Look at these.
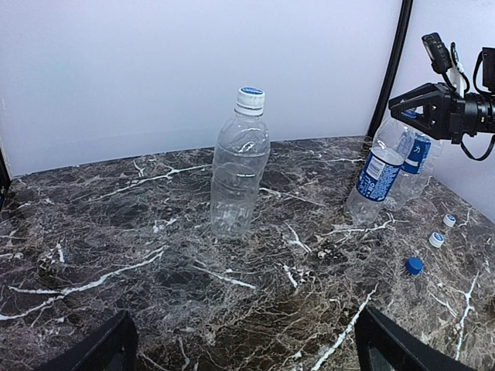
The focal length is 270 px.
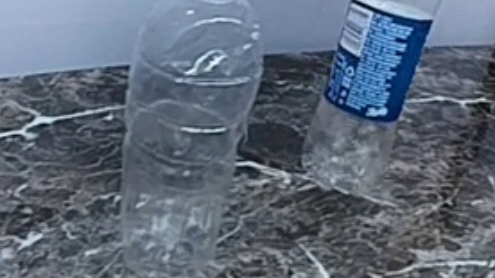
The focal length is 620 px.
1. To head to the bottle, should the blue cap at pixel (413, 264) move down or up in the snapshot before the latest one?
Up.
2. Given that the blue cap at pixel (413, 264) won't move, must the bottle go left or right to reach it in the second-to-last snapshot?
Right.
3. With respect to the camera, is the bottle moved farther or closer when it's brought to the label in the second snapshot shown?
Farther.
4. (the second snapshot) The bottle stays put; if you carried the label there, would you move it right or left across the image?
Left.
